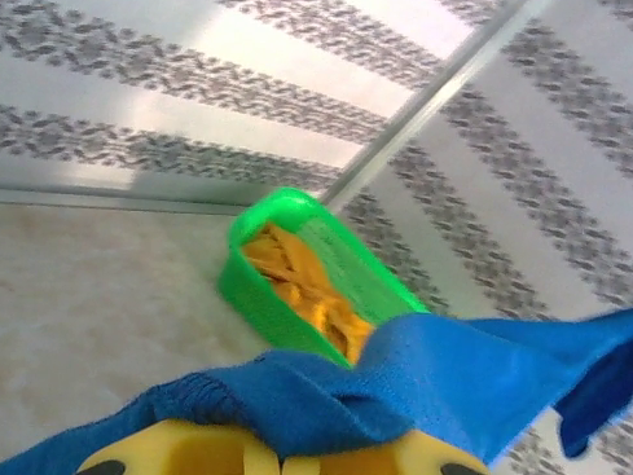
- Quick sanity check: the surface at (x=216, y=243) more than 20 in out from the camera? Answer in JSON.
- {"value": true}
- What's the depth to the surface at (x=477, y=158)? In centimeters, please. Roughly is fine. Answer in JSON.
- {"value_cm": 87}
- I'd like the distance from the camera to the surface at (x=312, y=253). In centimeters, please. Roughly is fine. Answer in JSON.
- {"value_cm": 85}
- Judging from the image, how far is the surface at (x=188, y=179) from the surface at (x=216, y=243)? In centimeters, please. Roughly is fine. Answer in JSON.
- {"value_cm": 11}
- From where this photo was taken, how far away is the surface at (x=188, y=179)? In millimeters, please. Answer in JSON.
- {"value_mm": 787}
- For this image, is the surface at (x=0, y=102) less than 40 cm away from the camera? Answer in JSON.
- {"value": false}
